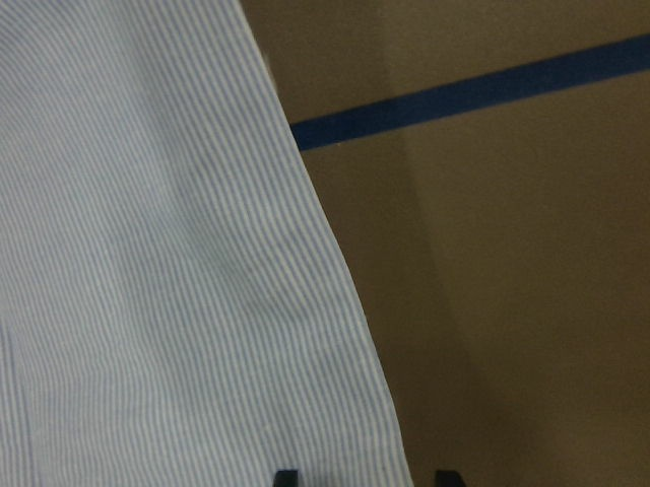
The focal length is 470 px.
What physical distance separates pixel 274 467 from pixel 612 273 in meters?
0.13

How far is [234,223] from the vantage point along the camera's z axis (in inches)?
6.21

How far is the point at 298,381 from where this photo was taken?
0.534 ft

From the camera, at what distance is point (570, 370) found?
15.4 cm

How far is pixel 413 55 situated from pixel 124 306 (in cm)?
13.6

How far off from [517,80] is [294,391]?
125 millimetres

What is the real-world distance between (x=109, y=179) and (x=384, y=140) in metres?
0.10

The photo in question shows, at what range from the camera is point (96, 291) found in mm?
180

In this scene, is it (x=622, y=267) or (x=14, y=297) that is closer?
(x=622, y=267)

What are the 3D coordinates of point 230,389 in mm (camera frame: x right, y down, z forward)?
(-35, 53, 170)

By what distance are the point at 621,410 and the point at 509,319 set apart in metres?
0.05

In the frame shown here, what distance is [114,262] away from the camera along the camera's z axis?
6.95 inches

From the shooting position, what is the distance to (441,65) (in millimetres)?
148

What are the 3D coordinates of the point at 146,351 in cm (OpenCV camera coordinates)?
(-6.7, 4.1, 17.5)

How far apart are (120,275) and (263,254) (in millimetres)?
60

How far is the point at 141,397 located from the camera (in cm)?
17.8

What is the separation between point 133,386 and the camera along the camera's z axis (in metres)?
0.18

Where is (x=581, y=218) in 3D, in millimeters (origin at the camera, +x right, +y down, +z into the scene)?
(80, -7, 147)

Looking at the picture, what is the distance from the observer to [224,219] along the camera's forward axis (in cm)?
15.8

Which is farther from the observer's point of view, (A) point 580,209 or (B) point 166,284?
(B) point 166,284
